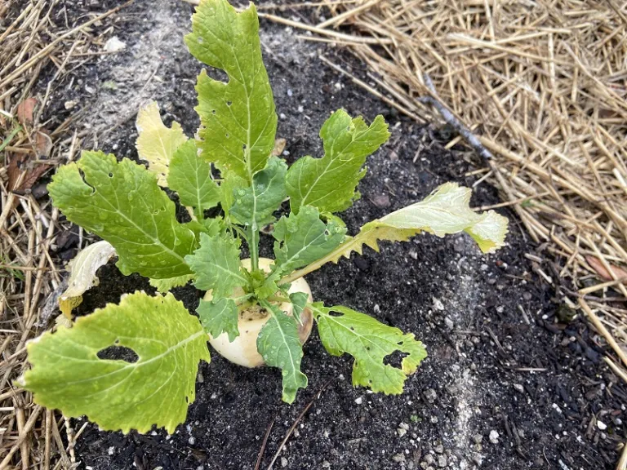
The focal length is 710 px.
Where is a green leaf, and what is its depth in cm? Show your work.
Position in the image: (121, 379)
Edge pixels: (21, 383), (207, 349)
Apparent size = √((207 − 21)² + (383 − 349)²) = 189 px
Real size ≈ 12.2 cm
Distance from the camera = focal length × real size / apparent size = 710 × 12.2 / 189 = 45.8 cm
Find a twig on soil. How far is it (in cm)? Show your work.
Position in the image: (452, 118)
Edge pixels: (422, 74), (487, 159)
Apparent size = √((487 − 422)² + (159 − 74)²) = 107 px
Real size ≈ 11.5 cm
Distance from the camera = focal length × real size / apparent size = 710 × 11.5 / 107 = 76.3 cm
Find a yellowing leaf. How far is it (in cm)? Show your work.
Position in the image: (431, 220)
Edge pixels: (326, 256), (504, 217)
Apparent size = √((504 − 326)² + (256 − 217)²) = 182 px
Real size ≈ 14.4 cm
Distance from the camera = focal length × real size / apparent size = 710 × 14.4 / 182 = 56.2 cm
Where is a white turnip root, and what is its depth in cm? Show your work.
Position in the image: (256, 321)
Edge pixels: (223, 356), (303, 278)
Apparent size = √((303 − 223)² + (356 − 278)²) = 112 px
Real size ≈ 9.2 cm
Distance from the camera = focal length × real size / apparent size = 710 × 9.2 / 112 = 58.3 cm
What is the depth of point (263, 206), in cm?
56.6
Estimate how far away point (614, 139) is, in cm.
76.2
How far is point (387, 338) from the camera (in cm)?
53.6
